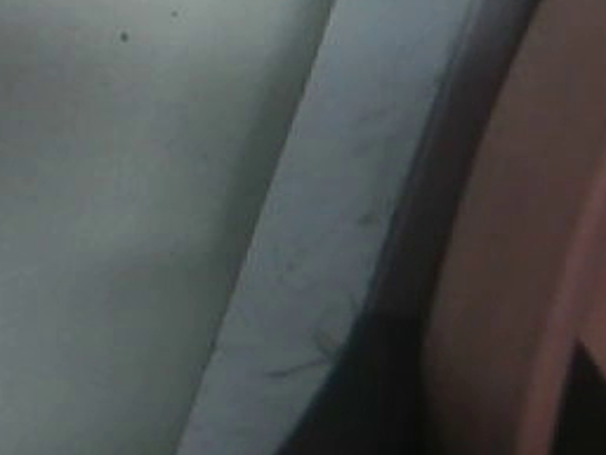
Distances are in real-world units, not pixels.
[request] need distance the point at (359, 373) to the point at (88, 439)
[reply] 7.4 cm
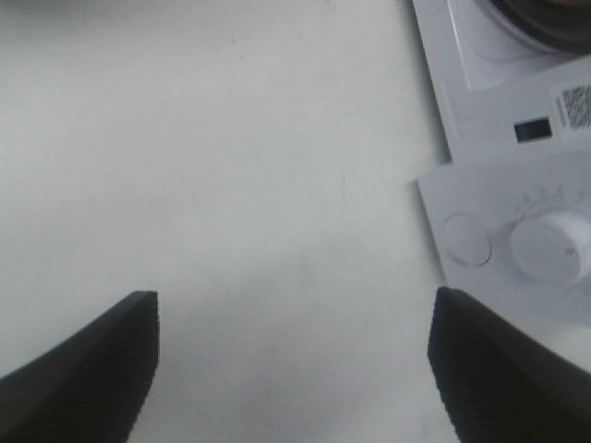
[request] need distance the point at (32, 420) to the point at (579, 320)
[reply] 23.5 cm
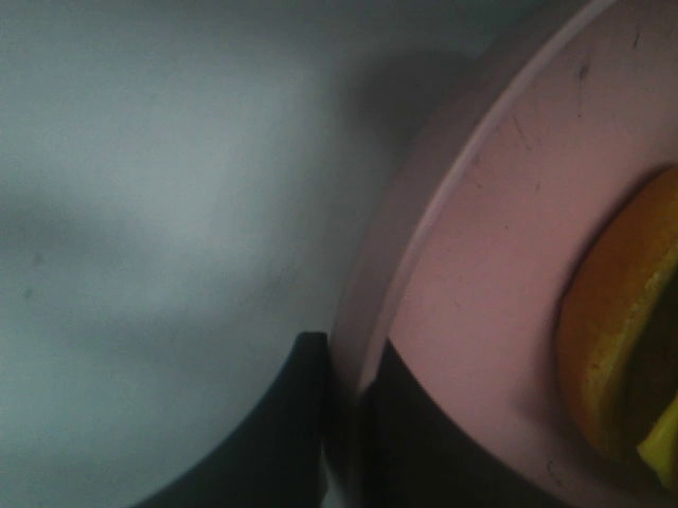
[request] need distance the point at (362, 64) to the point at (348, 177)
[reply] 3.9 cm
